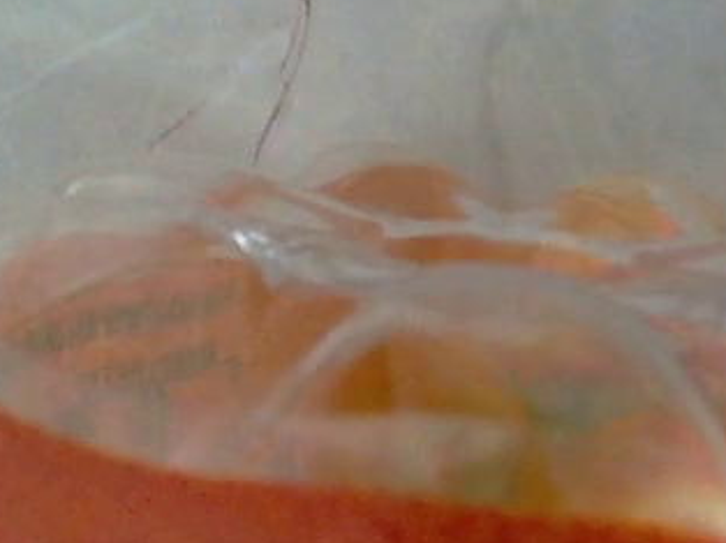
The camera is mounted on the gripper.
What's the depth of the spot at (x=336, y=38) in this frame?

8.7 cm

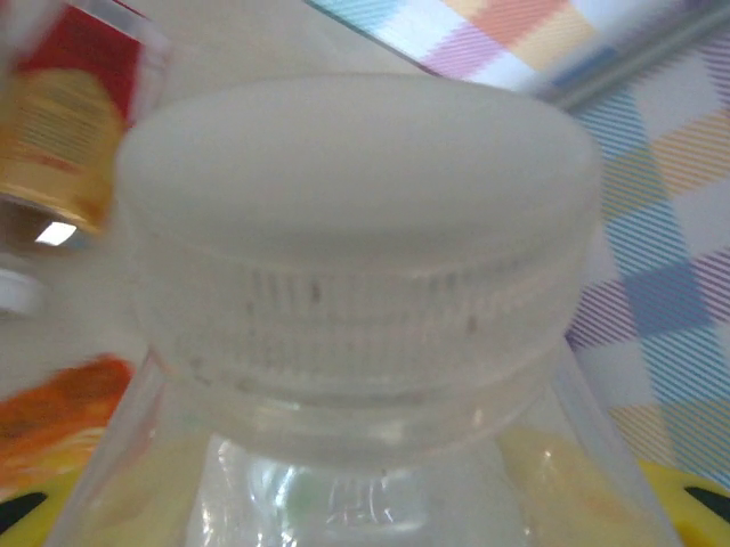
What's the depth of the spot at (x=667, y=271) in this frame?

59.7 cm

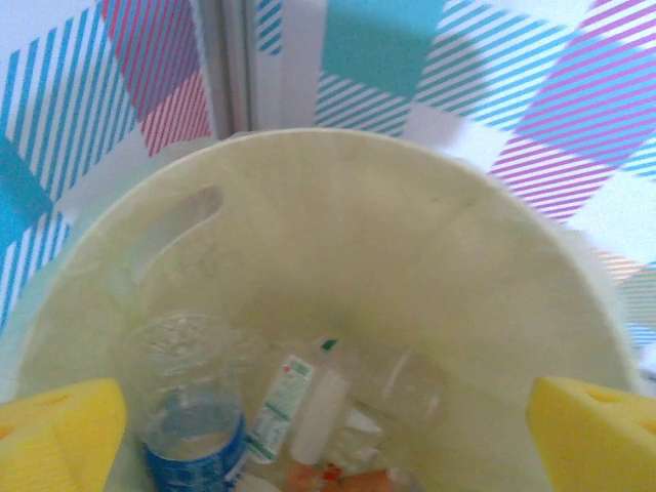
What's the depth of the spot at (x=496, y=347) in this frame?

25.2 cm

